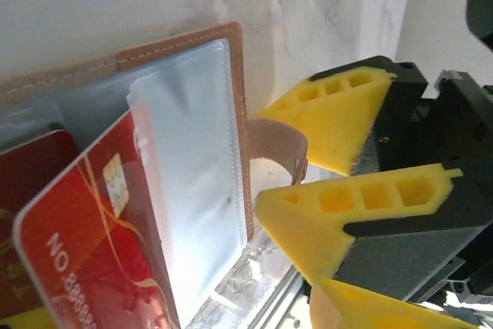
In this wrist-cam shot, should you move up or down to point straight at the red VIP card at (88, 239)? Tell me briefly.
It has to go up to point at the red VIP card at (88, 239).
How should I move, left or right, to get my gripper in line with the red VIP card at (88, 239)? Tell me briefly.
Left, that's it.
